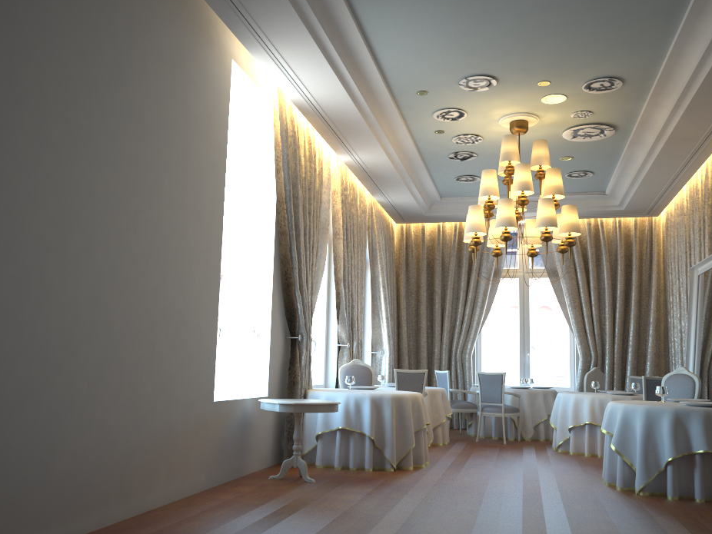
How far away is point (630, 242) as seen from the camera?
1309 centimetres

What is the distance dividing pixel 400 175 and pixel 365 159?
1043 mm

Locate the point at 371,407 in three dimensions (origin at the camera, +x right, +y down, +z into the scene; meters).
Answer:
(0.17, 1.55, 7.50)

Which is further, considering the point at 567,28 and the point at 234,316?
the point at 234,316

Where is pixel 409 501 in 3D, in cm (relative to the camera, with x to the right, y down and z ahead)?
(45, 198, 576)

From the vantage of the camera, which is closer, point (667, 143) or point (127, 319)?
point (127, 319)

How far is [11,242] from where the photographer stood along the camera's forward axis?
3.72m

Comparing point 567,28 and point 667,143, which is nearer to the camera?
point 567,28

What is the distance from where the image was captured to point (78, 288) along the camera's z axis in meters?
4.29

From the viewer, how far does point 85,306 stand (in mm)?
4353

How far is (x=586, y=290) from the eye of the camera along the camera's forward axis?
42.3 feet

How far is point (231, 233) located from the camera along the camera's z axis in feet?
25.8

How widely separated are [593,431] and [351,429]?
3.92 metres

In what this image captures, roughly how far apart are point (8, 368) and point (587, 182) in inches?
395

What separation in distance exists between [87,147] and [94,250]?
675 mm

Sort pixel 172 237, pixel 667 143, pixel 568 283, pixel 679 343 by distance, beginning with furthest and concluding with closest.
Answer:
1. pixel 568 283
2. pixel 679 343
3. pixel 667 143
4. pixel 172 237

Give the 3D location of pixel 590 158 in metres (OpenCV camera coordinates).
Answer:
(3.51, -1.63, 10.33)

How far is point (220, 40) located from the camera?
6.38m

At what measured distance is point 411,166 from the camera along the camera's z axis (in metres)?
10.7

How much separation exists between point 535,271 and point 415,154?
15.6ft

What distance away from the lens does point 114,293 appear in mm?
4661

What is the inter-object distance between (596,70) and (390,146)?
9.59 ft

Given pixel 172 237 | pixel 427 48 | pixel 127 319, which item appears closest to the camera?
pixel 127 319
